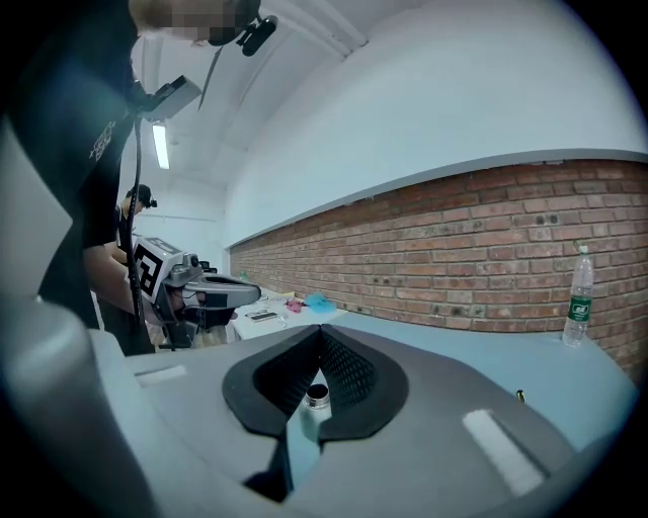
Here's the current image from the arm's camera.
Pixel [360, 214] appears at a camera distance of 32 in.
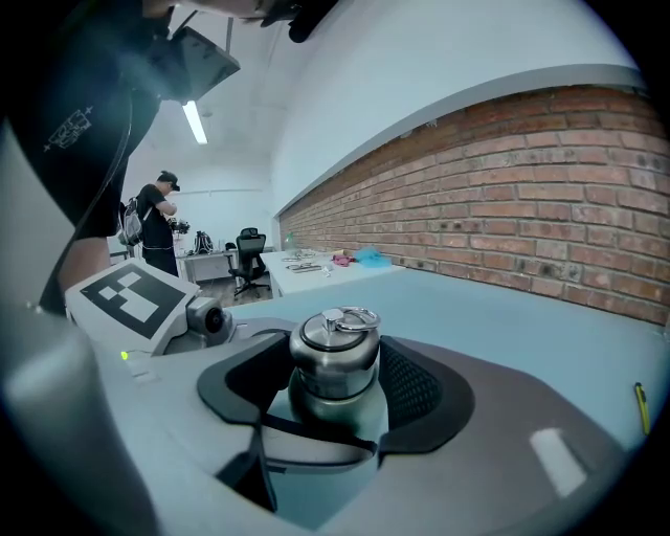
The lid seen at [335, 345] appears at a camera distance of 3 in.
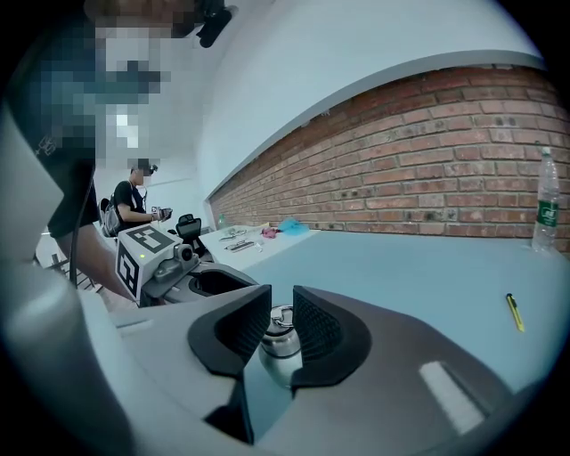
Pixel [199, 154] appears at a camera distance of 94 in.
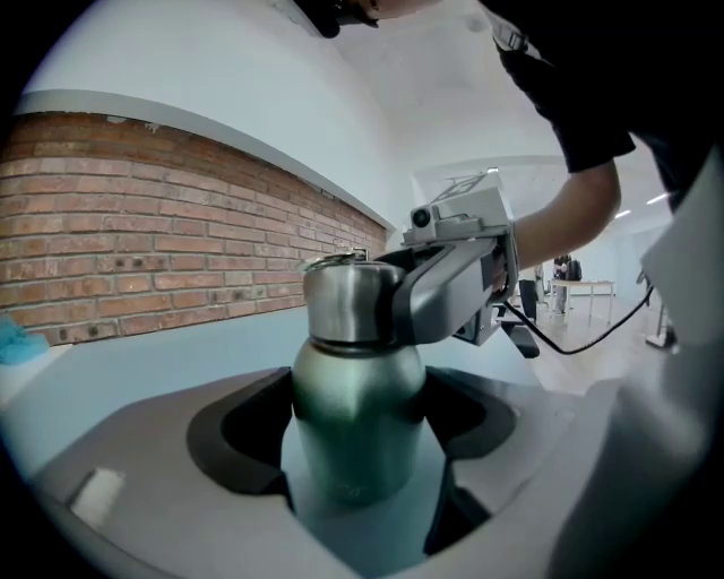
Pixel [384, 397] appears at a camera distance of 3 in.
